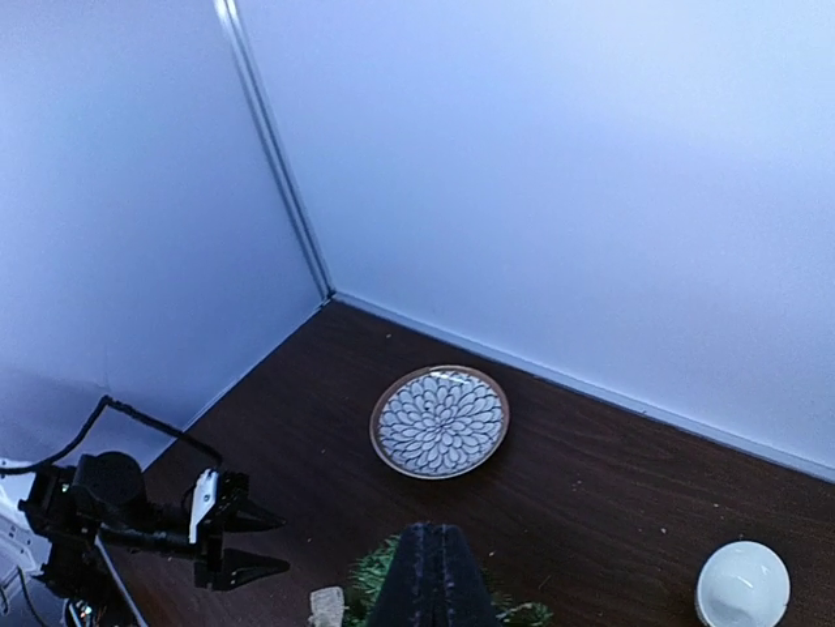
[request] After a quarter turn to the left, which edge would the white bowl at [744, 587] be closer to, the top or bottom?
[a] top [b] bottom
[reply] a
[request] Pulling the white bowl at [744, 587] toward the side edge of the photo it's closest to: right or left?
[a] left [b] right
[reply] b
